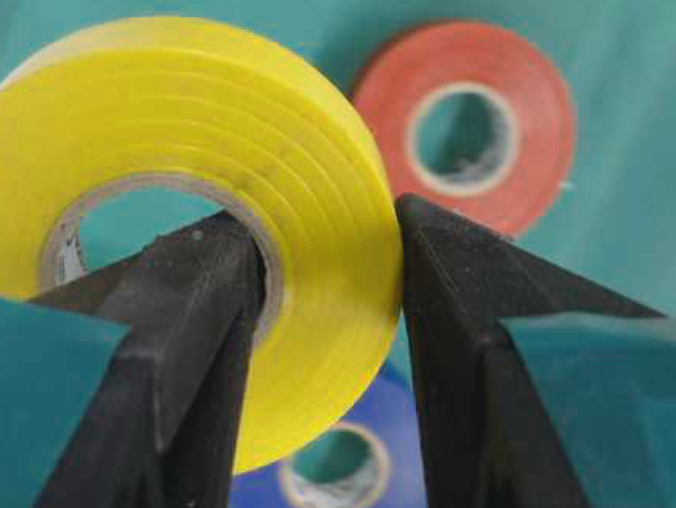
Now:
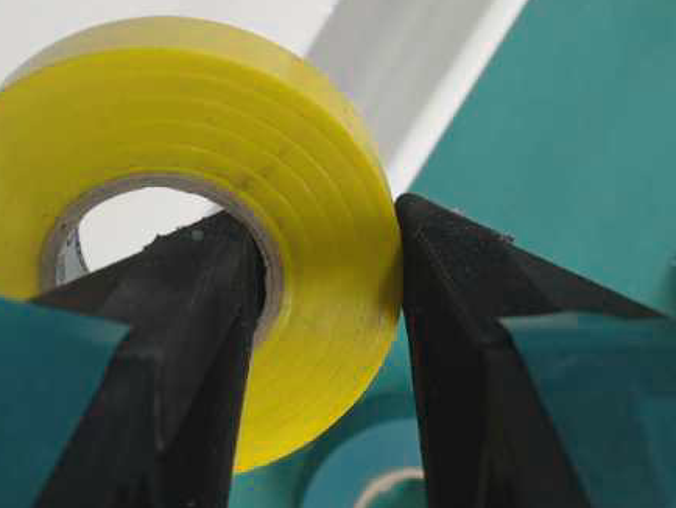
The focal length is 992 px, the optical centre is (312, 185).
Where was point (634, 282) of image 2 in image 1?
hidden
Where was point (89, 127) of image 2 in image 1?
moved
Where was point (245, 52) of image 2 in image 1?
moved
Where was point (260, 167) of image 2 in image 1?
moved
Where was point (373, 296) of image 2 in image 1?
moved
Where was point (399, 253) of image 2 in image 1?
moved
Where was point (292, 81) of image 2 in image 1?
moved
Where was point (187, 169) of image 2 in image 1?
moved
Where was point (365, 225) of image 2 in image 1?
moved
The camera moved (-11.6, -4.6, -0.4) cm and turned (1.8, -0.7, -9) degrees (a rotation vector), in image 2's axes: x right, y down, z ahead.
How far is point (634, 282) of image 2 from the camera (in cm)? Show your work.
In image 1: hidden, so can't triangulate
Depth by eye ≈ 33.0 cm
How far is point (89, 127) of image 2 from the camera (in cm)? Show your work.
In image 1: it moved, so can't triangulate
Depth by eye ≈ 13.6 cm
